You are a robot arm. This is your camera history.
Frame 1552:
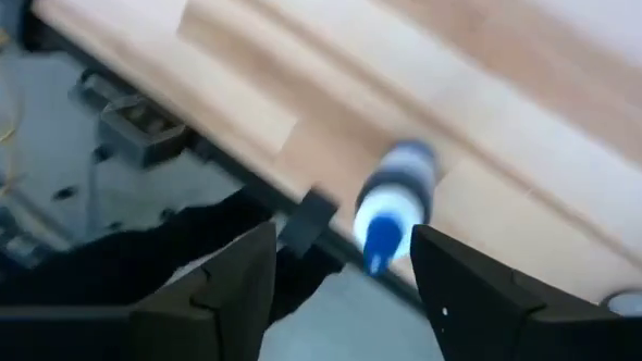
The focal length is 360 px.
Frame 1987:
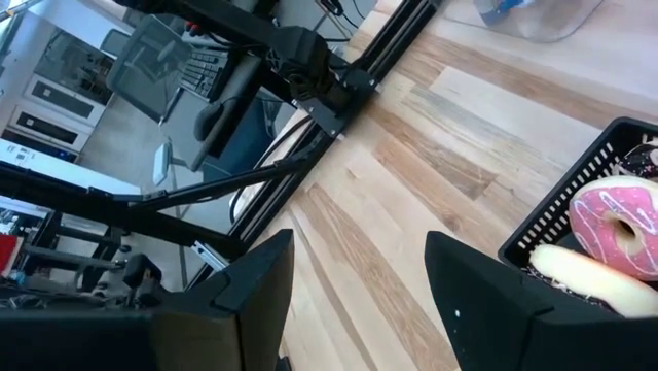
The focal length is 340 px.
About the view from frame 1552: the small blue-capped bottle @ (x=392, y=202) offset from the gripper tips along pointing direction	4 cm.
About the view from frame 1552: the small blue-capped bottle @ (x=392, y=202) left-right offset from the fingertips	2 cm to the right.
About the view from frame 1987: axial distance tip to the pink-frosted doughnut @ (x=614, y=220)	14 cm.
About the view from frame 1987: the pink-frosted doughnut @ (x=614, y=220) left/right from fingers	21 cm to the right.
